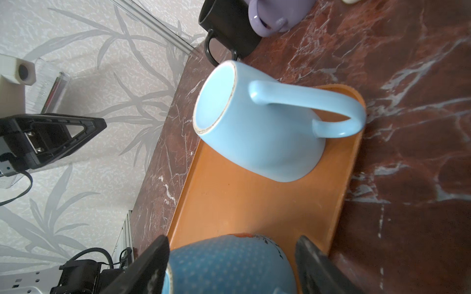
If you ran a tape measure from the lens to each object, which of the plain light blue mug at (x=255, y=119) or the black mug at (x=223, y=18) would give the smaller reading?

The plain light blue mug

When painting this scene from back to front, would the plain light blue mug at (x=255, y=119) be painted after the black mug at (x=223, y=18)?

Yes

